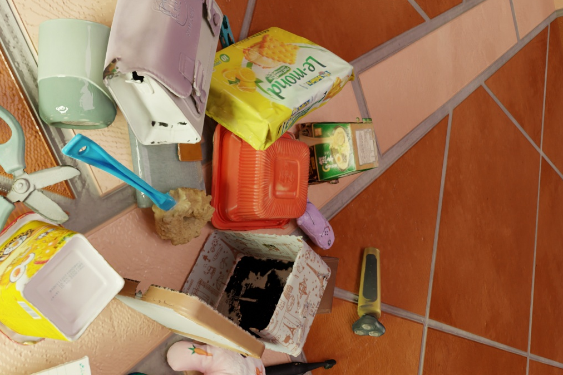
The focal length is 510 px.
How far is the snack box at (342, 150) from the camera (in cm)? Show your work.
Endpoints: (296, 136), (375, 136)
Physical size: about 13.5 cm
Size in pixels = 375 - 296 = 79 px
Depth = focal length * physical size / size in pixels = 510 * 13.5 / 79 = 87.2 cm
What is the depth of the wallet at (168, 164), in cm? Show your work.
Endpoints: (129, 130), (205, 190)
Physical size: about 12.9 cm
Size in pixels = sqrt((205 - 129)^2 + (190 - 130)^2) = 97 px
Depth = focal length * physical size / size in pixels = 510 * 12.9 / 97 = 67.8 cm
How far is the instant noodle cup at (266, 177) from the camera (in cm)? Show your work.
Endpoints: (219, 124), (219, 229)
Physical size: about 16.0 cm
Size in pixels = 229 - 124 = 105 px
Depth = focal length * physical size / size in pixels = 510 * 16.0 / 105 = 77.7 cm
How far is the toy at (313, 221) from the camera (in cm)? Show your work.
Endpoints: (303, 212), (333, 243)
Physical size: about 7.4 cm
Size in pixels = sqrt((333 - 303)^2 + (243 - 212)^2) = 43 px
Depth = focal length * physical size / size in pixels = 510 * 7.4 / 43 = 87.8 cm
